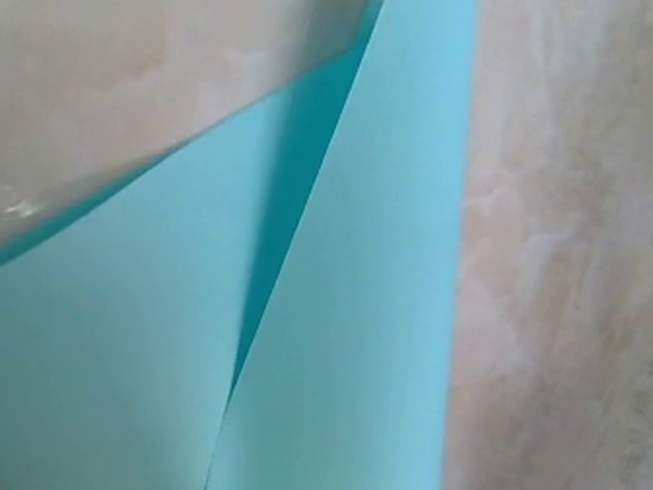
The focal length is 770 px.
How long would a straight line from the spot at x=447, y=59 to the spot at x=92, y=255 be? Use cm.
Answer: 5.8cm
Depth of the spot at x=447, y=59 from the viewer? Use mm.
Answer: 106mm
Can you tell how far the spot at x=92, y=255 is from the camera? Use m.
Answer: 0.070m
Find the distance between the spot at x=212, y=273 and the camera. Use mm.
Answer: 82mm
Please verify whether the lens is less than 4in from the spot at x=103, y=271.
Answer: Yes
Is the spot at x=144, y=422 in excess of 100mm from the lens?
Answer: No
